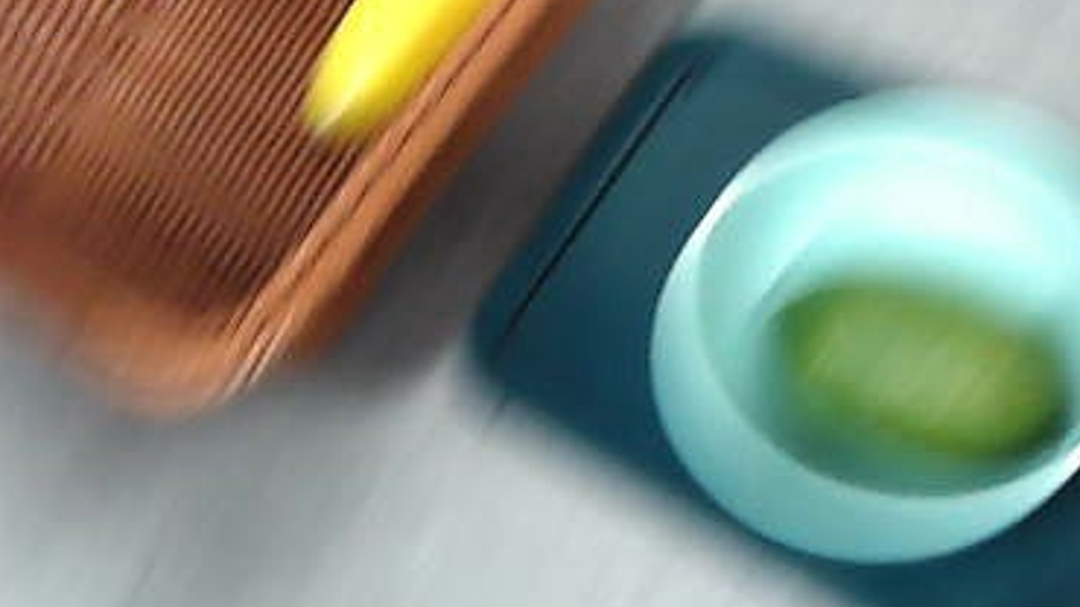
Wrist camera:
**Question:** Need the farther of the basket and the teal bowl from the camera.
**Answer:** The basket

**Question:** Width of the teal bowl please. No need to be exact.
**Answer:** Approximately 5 inches

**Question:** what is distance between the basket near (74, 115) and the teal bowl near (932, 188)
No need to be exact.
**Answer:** Approximately 12 inches

